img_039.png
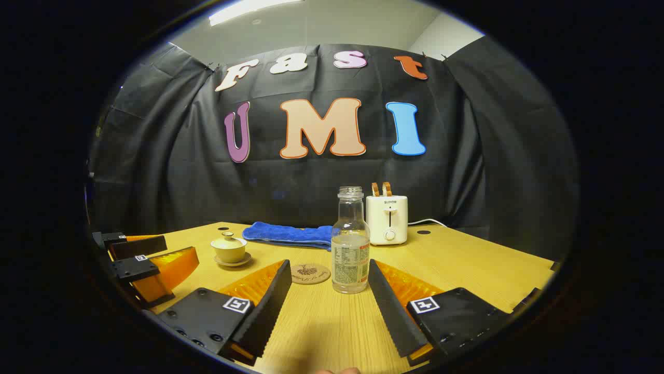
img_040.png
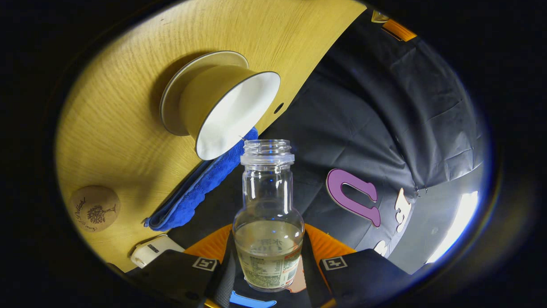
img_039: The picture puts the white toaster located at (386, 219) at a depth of 20.1 inches.
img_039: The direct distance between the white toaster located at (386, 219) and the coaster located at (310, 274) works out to 12.2 inches.
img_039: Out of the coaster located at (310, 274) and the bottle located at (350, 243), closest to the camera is the bottle.
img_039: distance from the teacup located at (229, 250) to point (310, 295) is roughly 8.9 inches
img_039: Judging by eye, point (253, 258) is 15.5 inches from the camera.
